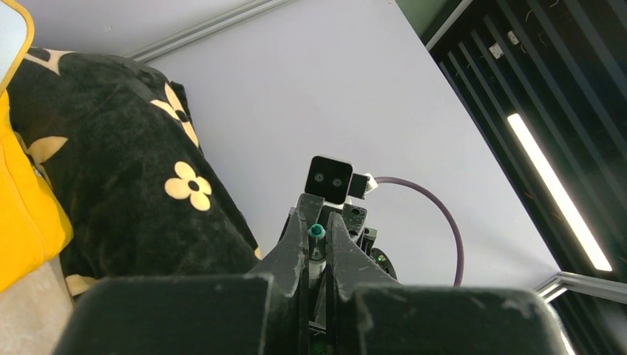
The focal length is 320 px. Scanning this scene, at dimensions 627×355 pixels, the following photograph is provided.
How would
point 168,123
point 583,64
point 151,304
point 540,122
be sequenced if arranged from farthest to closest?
point 540,122 > point 583,64 > point 168,123 > point 151,304

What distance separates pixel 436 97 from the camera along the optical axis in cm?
87.7

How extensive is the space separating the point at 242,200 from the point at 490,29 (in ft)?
7.048

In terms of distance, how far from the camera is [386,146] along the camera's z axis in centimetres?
85.1

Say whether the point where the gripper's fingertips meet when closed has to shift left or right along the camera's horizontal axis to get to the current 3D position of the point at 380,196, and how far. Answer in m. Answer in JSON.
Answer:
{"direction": "right", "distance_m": 0.160}

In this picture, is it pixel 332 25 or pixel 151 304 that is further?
pixel 332 25

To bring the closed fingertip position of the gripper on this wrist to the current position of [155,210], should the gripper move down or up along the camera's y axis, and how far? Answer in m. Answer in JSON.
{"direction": "down", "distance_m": 0.039}

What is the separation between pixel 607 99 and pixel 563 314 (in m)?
2.259

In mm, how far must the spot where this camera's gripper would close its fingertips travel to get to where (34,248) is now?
486

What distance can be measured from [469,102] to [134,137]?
2654 mm

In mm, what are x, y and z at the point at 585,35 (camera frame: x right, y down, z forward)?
(1368, -731, 1623)

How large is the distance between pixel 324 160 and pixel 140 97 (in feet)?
1.597

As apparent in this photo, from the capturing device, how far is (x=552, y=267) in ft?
2.769

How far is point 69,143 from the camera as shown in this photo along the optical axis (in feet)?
1.730

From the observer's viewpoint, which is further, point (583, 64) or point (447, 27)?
point (447, 27)

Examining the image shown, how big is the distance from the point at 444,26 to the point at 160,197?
237.3 cm

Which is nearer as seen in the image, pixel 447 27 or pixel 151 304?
pixel 151 304

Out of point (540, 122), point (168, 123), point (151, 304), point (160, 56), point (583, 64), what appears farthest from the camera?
point (540, 122)

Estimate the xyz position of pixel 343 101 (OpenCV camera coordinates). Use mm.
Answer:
(66, -203, 857)

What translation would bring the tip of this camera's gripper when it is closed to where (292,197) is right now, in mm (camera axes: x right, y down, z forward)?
(-68, 33, 671)

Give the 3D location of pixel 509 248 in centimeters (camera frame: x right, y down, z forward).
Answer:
(50.6, 18.8, 84.2)

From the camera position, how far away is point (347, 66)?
0.869 metres

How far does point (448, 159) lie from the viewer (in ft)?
2.817

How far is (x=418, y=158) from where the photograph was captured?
853 millimetres

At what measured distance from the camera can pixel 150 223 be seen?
1.817ft

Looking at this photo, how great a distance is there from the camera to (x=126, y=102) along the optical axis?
0.591 meters

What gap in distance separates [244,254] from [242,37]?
57.1cm
